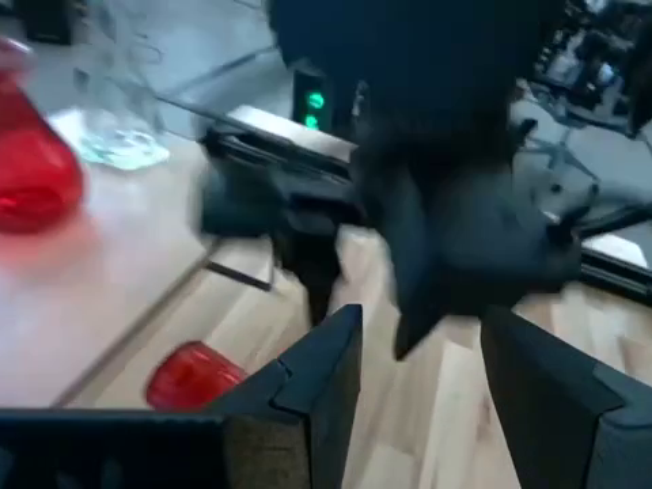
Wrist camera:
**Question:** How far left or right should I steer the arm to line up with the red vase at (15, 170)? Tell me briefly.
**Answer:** Around 228 mm to the left.

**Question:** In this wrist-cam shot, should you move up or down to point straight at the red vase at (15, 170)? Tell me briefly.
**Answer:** Up in the wrist-cam view.

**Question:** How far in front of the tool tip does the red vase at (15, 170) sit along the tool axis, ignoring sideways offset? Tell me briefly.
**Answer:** 157 mm along the approach axis.

